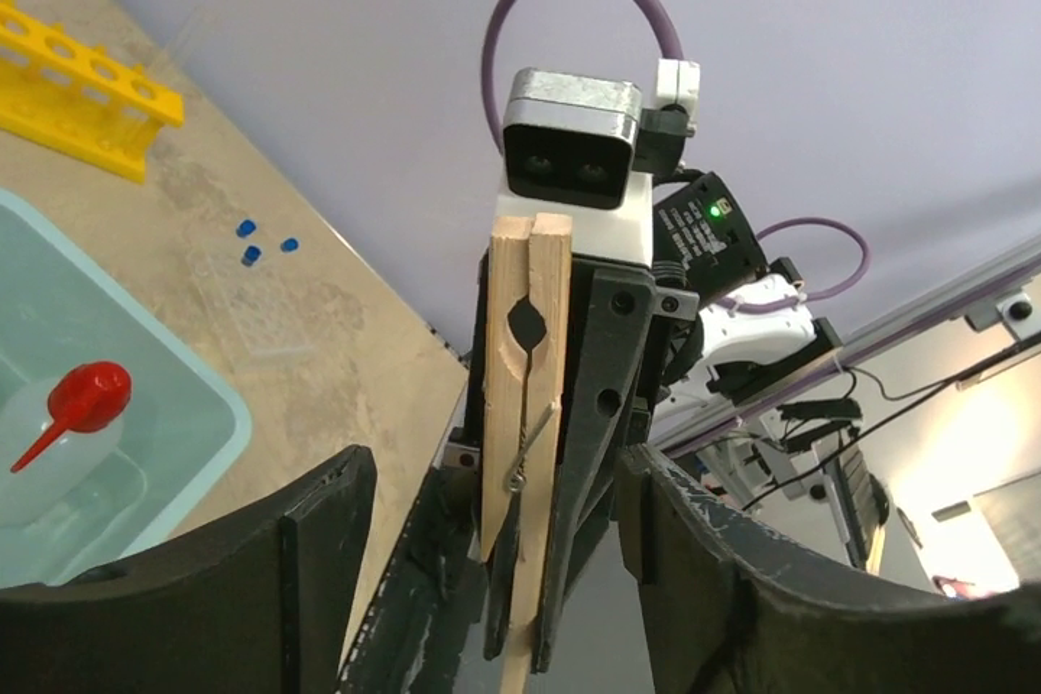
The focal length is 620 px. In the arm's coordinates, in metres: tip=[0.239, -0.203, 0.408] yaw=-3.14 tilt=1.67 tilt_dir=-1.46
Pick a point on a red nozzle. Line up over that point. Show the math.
Red nozzle: pixel (90, 396)
Going straight down, the gripper lands at: (503, 458)
Gap right in the picture: about -0.076 m
Gap up in the picture: about 0.145 m
Picture right, in the arm's axes = (cos(yaw), sin(yaw)) = (cos(-3.14), sin(-3.14)) = (-1.000, -0.002)
Picture up, in the arm's axes = (-sin(yaw), cos(yaw)) = (0.002, -1.000)
Move = gap right * picture right + gap up * picture up = -0.076 * (-1.000, -0.002) + 0.145 * (0.002, -1.000) = (0.076, -0.145) m
Goal = tip + move = (0.239, -0.203) + (0.076, -0.145) = (0.315, -0.348) m
Length of the move = sqrt(0.076^2 + (-0.145)^2) = 0.164 m
Lined up before the move (within 0.02 m)? 0.164 >= 0.02, so no
